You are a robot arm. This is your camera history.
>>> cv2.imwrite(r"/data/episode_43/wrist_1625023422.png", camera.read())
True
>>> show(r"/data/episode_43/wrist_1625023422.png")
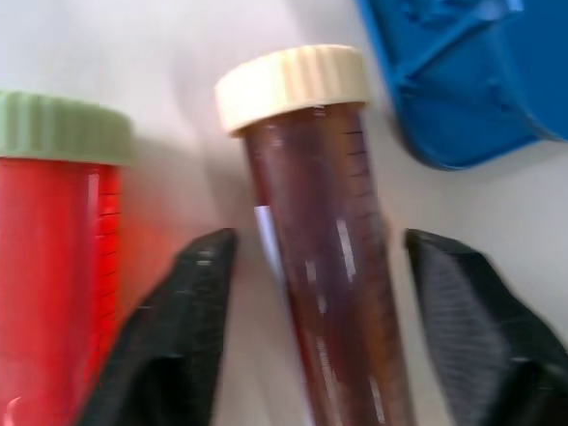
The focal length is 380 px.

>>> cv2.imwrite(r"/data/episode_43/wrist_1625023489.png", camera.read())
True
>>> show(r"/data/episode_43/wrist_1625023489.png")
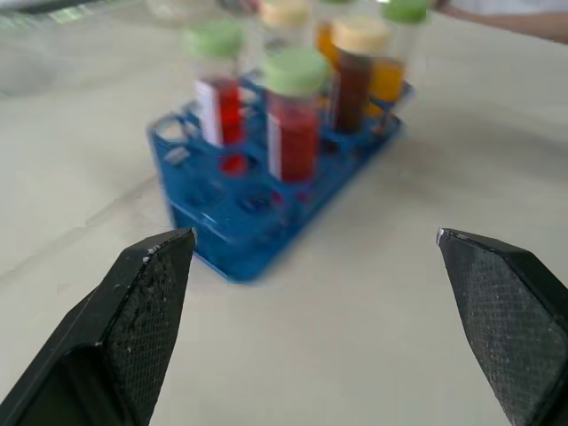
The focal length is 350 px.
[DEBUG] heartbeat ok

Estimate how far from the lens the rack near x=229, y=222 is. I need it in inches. 8.3in
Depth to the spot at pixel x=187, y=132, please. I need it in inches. 10.4in
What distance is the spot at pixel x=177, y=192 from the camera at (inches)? 8.9in
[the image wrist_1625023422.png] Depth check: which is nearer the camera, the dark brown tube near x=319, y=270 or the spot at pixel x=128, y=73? The dark brown tube near x=319, y=270
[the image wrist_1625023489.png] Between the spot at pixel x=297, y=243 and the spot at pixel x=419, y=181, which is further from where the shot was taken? The spot at pixel x=419, y=181
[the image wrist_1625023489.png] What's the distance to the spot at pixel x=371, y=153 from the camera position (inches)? 12.8in
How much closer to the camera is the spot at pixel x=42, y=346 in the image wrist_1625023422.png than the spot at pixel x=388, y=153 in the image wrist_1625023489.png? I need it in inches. 9.8in
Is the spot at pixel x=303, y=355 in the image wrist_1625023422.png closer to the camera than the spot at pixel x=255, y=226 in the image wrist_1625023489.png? Yes
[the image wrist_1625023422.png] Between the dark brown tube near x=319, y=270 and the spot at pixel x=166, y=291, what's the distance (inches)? 1.3in
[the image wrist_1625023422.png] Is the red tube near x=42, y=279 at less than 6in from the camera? Yes
